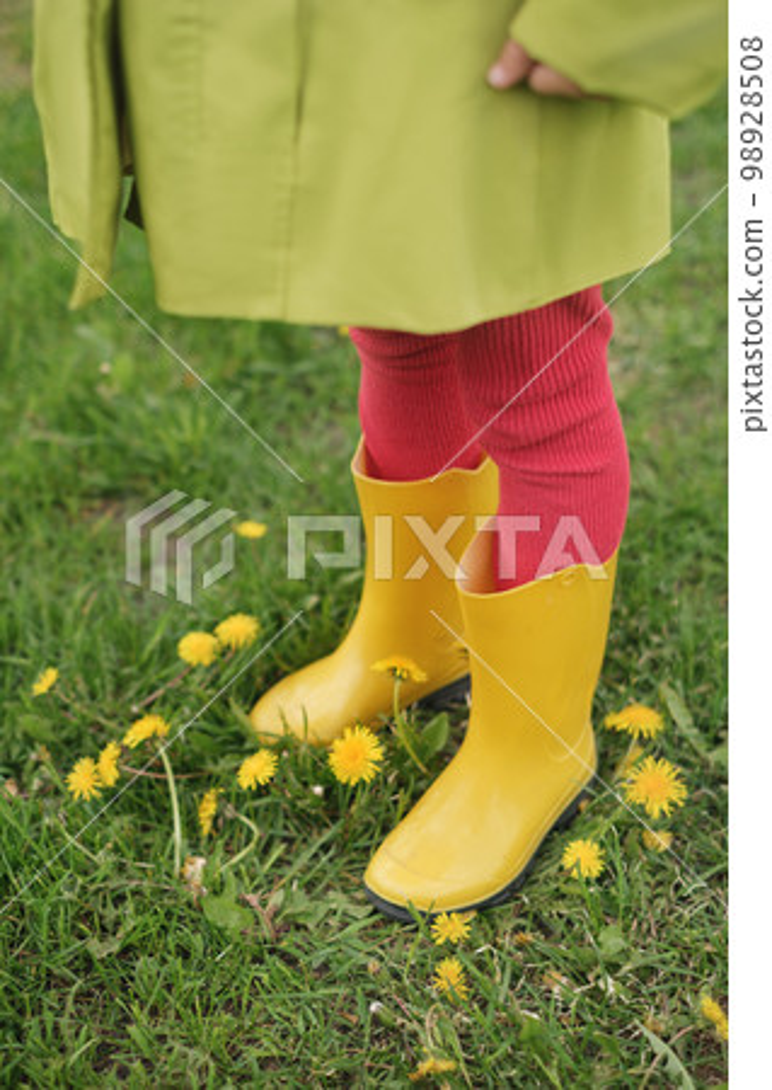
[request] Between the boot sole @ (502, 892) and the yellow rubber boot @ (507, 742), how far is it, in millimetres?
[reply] 97 millimetres
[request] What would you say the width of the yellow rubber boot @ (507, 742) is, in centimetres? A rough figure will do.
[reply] 8 centimetres
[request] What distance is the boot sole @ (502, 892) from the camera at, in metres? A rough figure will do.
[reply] 1.13 metres
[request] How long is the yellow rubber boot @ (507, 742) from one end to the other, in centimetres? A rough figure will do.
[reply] 24 centimetres
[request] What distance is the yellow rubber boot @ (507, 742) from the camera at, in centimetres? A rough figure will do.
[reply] 114 centimetres
